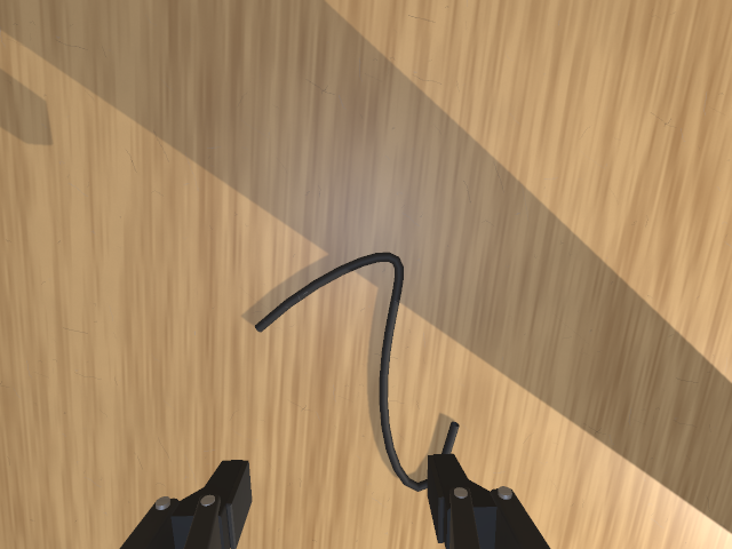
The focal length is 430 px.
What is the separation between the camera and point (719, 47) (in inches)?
9.23

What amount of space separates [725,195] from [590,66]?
0.111m

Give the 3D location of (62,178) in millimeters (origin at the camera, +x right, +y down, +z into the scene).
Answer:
(-175, -55, 247)

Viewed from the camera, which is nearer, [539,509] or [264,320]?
[264,320]

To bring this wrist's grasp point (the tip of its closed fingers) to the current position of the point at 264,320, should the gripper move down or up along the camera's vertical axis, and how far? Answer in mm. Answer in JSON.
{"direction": "up", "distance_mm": 53}

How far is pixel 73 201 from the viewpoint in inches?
9.84

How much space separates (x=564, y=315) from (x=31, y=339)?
0.332 meters

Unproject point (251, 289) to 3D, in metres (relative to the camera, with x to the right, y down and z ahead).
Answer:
(-0.070, 0.009, 0.262)

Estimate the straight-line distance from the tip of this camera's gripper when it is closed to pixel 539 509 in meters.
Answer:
0.196

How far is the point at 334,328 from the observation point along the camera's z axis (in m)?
0.267

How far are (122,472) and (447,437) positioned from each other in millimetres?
218

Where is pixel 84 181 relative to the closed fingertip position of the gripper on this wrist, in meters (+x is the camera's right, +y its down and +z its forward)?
(-0.152, -0.135, 0.075)

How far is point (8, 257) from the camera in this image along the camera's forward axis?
0.257 meters

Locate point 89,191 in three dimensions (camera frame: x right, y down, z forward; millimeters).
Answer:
(-160, -48, 249)

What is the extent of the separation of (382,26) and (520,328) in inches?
7.57

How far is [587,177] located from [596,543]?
253 millimetres

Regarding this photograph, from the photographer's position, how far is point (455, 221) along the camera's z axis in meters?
0.254

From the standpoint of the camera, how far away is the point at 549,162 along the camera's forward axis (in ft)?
0.810

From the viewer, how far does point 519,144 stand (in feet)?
0.802

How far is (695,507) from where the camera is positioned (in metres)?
0.296

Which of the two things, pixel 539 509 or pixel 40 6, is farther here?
pixel 539 509

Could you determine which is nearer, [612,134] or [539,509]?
[612,134]

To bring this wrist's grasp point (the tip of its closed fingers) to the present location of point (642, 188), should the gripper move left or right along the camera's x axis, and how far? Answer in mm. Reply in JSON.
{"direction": "right", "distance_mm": 171}

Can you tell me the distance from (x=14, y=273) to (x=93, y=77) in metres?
0.127

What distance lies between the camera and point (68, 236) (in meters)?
0.254
